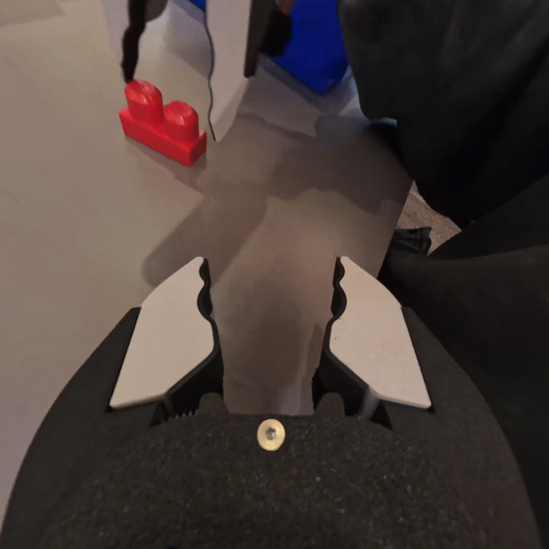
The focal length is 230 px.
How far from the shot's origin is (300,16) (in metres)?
0.275

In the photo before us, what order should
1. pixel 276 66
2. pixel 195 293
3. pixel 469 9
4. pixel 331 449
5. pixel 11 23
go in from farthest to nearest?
pixel 276 66 > pixel 11 23 > pixel 469 9 > pixel 195 293 > pixel 331 449

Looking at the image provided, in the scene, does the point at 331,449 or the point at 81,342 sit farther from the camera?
the point at 81,342

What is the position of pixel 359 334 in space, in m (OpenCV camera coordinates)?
(0.028, 0.020, 0.077)

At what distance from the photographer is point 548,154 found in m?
0.211

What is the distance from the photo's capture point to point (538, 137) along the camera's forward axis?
8.29 inches

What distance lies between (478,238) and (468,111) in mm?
129

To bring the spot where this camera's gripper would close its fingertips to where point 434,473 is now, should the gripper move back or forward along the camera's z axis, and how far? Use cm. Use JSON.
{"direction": "back", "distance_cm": 10.0}

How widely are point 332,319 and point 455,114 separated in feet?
0.937

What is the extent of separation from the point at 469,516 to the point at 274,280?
15.9 centimetres

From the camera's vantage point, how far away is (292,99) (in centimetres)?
30.6

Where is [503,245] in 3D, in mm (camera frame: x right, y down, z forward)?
(193, -24, 194)

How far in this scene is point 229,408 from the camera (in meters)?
0.145

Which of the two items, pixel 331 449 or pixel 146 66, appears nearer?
pixel 331 449

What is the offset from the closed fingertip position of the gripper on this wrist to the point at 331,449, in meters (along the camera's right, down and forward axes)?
(0.013, 0.045, -0.096)

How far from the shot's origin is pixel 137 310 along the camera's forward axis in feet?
0.284

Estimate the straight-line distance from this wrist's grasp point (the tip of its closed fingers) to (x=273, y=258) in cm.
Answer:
5.6

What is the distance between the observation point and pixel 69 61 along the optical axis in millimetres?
219

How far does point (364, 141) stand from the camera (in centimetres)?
31.7

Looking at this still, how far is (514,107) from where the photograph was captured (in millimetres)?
217

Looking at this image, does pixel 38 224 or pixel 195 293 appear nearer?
pixel 195 293

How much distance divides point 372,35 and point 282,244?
19.5 cm

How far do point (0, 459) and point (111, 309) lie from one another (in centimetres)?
8.0

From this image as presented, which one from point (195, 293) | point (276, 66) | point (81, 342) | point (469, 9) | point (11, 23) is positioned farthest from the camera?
point (276, 66)

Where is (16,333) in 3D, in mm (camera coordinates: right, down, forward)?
(-144, 33, 129)

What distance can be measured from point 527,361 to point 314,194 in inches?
8.13

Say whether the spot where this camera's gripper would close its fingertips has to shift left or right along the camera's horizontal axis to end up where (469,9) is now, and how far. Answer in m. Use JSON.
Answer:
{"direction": "right", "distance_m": 0.151}
